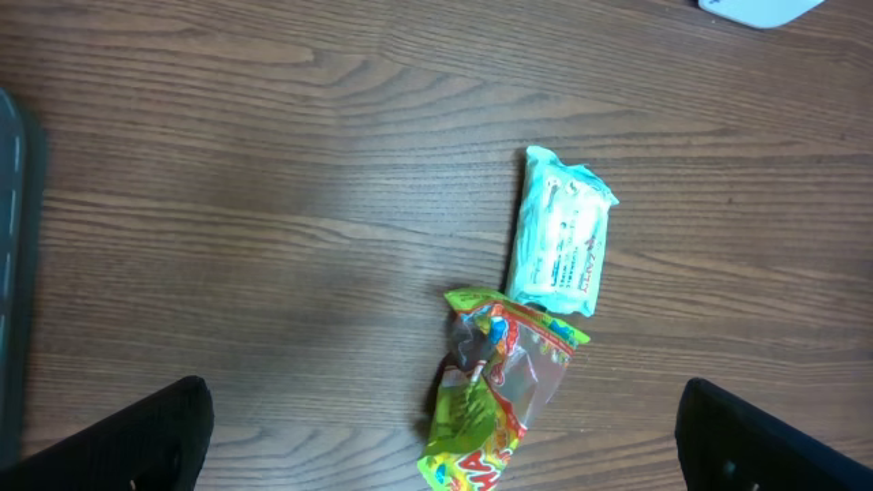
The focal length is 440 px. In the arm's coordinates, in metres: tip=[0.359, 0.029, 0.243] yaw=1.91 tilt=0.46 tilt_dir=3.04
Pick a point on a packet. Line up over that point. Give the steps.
Packet: at (555, 266)
Going straight down, the gripper lands at: (368, 277)
Offset right in the picture ~ 0.140 m
Offset up in the picture ~ 0.009 m
Picture right, in the arm's axes = (cos(yaw), sin(yaw)) = (cos(1.91), sin(1.91)) = (-0.333, 0.943)
Picture up, in the arm's axes = (-sin(yaw), cos(yaw)) = (-0.943, -0.333)
Move = offset right * picture right + offset up * picture up = 0.140 * (-0.333, 0.943) + 0.009 * (-0.943, -0.333) = (-0.055, 0.129) m
Target = tip + move = (0.359, 0.029) + (-0.055, 0.129) = (0.304, 0.158) m
Length of the move = sqrt((-0.055)**2 + 0.129**2) = 0.140 m
Lined up before the move (within 0.02 m)? 0.140 >= 0.02, so no
